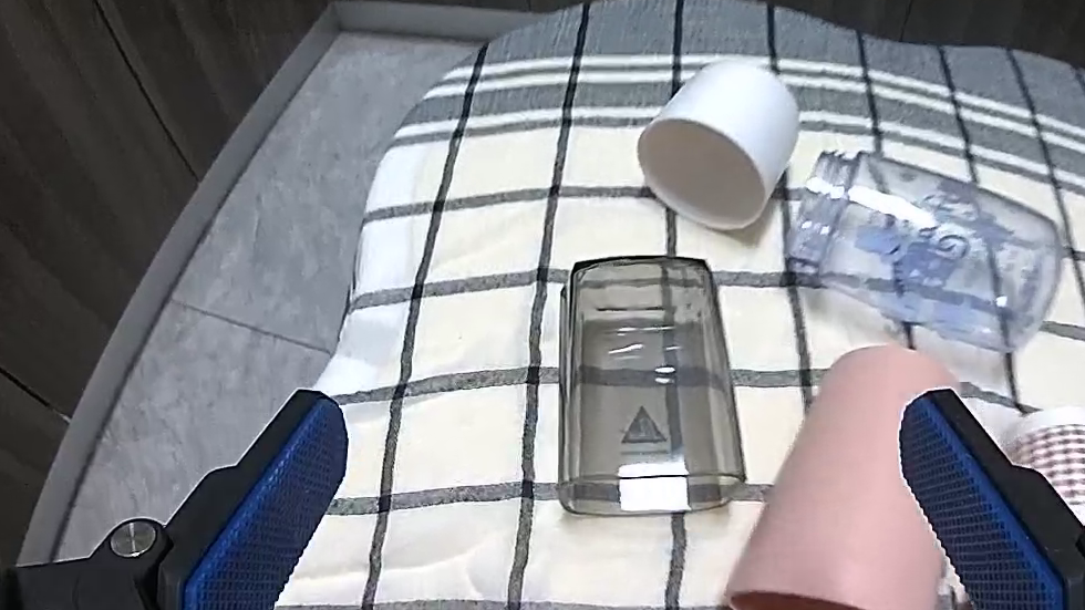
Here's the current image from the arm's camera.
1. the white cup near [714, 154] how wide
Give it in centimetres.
6.0 cm
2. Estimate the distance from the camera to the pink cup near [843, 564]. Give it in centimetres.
17.7 cm
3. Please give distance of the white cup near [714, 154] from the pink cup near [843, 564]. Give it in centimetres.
18.3 cm
